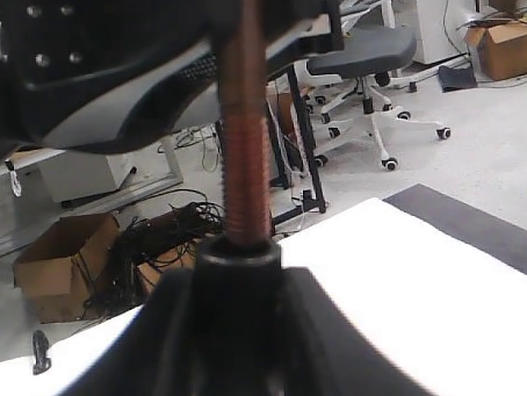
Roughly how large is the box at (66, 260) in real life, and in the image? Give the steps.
Physical span ≈ 41.3 cm
Edges: (63, 217), (72, 321)
Span in pixels = √((72 − 63)² + (321 − 217)²) = 104 px
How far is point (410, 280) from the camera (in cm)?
66.5
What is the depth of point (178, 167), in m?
2.97
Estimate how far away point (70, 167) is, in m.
2.92
